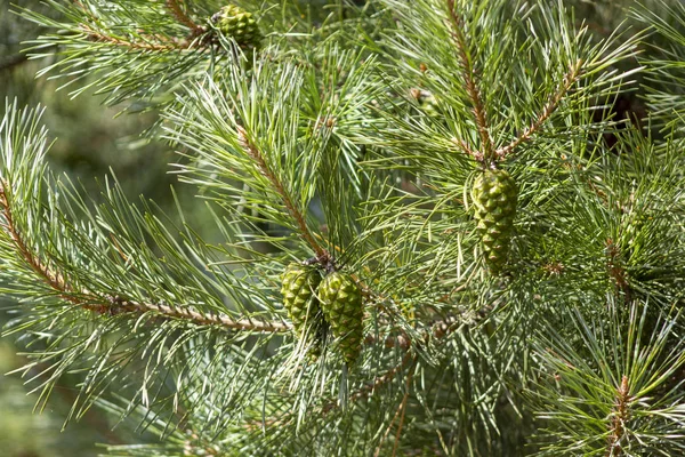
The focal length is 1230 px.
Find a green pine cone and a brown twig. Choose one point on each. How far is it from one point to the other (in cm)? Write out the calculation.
Green pine cone: pixel (496, 215), depth ~ 61.1 cm
Brown twig: pixel (283, 195), depth ~ 63.6 cm
Difference in the image plane ~ 10.8 cm
Depth difference = 63.6 - 61.1 = 2.5 cm
Total distance = sqrt(difference in the image plane**2 + depth difference**2) = sqrt(10.8**2 + 2.5**2) = 11.1 cm
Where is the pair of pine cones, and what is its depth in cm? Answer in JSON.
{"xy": [324, 307], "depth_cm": 62.3}
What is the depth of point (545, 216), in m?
0.682
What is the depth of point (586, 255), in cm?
67.1
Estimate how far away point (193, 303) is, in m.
0.685
